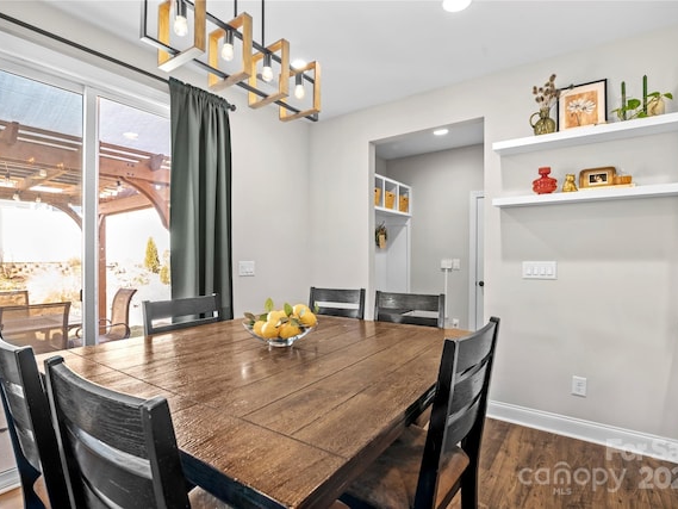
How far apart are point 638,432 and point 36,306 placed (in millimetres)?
3744

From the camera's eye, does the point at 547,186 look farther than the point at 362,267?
No

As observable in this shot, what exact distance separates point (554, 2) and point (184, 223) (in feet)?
8.85

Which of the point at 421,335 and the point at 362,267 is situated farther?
the point at 362,267

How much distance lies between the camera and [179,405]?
98 cm

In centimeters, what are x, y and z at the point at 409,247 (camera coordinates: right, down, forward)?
(97, -10, 501)

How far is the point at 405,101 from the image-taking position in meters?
3.31

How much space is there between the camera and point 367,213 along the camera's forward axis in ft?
11.8

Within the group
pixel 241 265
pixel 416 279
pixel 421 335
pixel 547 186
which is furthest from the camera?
pixel 416 279

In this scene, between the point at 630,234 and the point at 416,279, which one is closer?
the point at 630,234

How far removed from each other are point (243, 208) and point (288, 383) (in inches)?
92.2

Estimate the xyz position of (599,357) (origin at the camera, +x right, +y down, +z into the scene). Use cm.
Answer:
(175, 69, 240)

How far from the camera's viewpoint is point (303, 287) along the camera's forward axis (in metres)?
3.87

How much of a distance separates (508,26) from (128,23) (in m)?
2.36

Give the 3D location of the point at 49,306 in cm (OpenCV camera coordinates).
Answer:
(-172, 31, 221)

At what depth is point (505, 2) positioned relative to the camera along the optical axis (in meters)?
2.06

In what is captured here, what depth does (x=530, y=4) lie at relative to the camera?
6.77ft

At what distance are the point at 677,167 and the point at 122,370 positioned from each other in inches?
122

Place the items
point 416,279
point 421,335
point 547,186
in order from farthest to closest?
point 416,279 → point 547,186 → point 421,335

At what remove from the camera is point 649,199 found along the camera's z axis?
7.37ft

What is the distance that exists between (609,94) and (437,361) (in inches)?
90.2

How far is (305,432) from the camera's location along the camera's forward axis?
83 cm

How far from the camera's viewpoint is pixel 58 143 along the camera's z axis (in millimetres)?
2258
